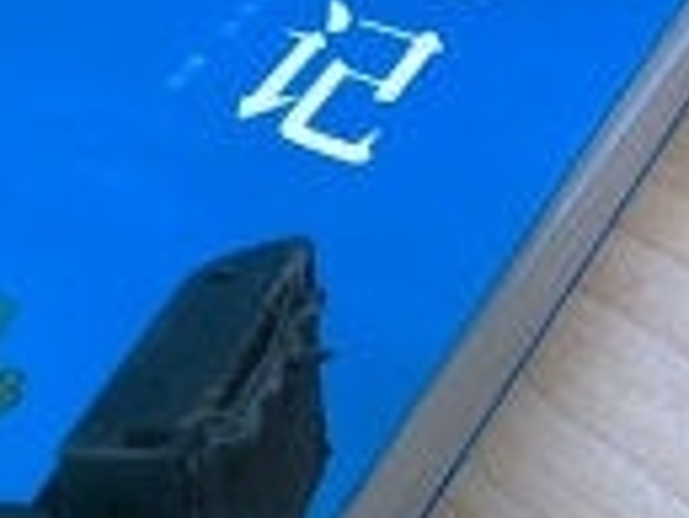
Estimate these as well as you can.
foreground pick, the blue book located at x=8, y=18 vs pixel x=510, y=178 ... Pixel x=510, y=178
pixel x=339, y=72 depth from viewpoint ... 159 millimeters
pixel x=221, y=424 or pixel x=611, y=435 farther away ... Pixel x=611, y=435
